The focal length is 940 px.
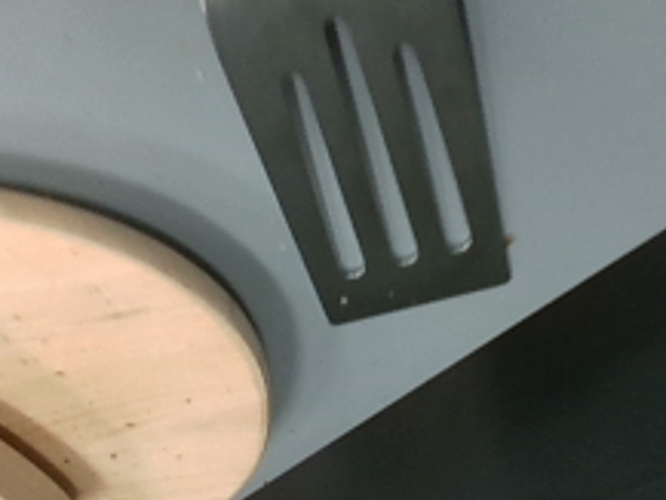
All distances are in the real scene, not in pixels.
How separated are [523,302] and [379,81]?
0.07 meters

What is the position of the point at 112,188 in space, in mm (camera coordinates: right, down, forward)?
(-43, -12, 188)

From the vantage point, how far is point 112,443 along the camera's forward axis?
0.21 metres

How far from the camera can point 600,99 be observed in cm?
17.7

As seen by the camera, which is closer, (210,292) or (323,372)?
(210,292)

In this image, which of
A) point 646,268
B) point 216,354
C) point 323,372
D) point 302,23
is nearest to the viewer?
point 302,23

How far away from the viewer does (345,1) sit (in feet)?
0.54

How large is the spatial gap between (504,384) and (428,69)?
0.28m

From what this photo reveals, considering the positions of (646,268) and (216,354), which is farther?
(646,268)

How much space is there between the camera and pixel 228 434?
8.12 inches

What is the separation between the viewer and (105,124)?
17.9 centimetres

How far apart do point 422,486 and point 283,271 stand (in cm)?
24.3

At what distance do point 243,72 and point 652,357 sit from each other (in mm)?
263

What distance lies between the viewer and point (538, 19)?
0.547 feet

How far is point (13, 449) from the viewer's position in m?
0.20

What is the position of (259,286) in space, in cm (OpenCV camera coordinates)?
(-1.6, 0.8, 20.5)

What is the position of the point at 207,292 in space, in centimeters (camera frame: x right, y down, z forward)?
(-2.4, 0.8, 18.5)

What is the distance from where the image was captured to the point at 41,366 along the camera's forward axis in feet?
0.63

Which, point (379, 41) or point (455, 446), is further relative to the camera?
point (455, 446)

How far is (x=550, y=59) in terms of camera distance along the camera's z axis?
0.563 ft

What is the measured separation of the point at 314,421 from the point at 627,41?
119 mm

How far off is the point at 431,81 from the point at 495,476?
26.1 cm

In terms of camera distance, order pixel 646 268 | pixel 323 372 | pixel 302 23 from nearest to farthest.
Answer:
1. pixel 302 23
2. pixel 323 372
3. pixel 646 268
